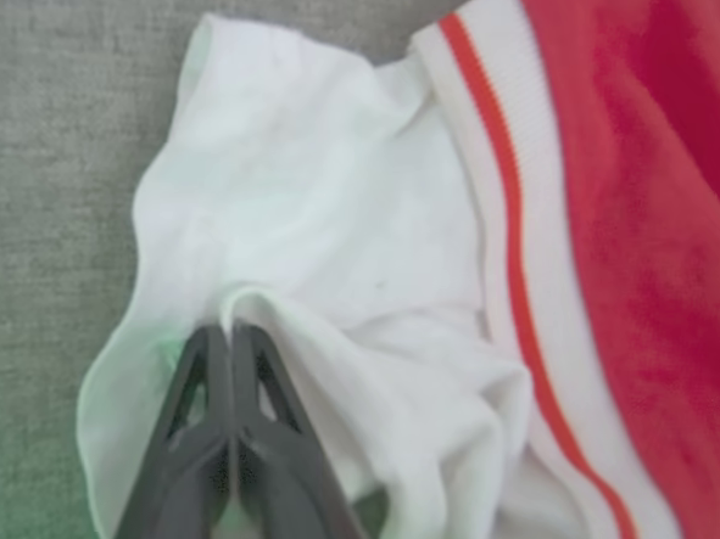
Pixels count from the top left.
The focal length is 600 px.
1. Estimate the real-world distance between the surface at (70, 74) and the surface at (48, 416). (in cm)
About 5.9 centimeters
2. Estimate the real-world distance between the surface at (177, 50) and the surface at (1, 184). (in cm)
About 3.9 centimeters
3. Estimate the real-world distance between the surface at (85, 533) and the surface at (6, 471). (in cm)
About 1.7 centimeters
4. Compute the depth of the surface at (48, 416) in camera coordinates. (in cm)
About 9.1 centimeters
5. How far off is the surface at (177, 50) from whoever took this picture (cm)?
About 10.4 centimeters
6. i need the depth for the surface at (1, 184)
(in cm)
About 8.9 centimeters
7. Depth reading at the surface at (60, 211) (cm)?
About 9.3 centimeters
